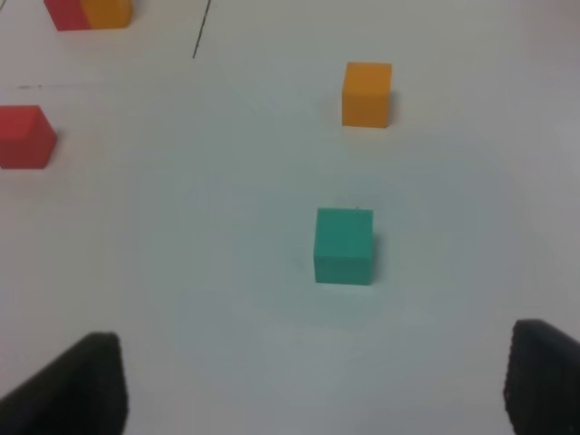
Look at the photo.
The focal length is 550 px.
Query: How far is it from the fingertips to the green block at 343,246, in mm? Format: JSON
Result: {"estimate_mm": 270}
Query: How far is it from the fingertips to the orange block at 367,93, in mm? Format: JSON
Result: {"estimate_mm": 386}
